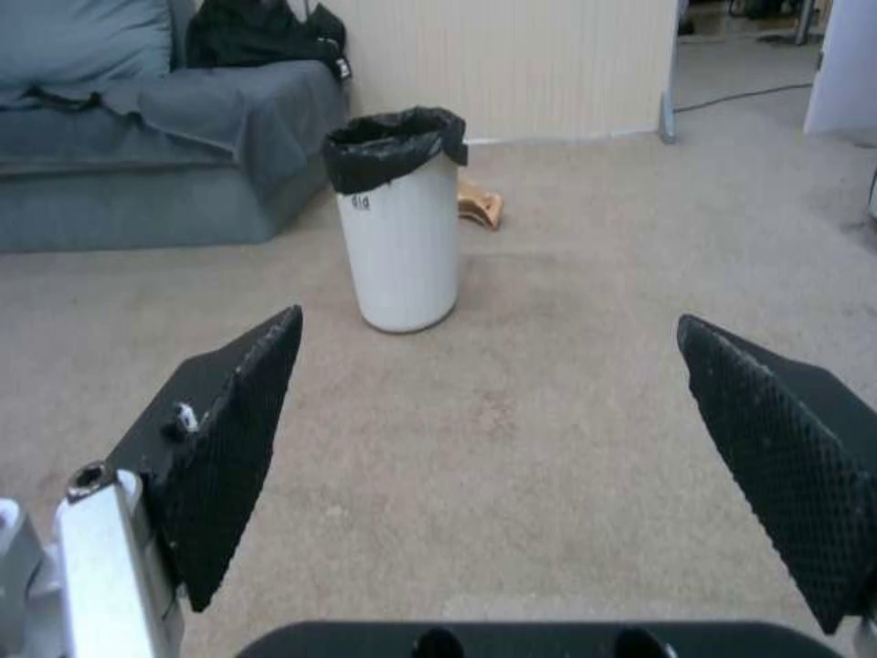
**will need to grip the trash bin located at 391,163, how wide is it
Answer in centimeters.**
approximately 19.5 centimeters

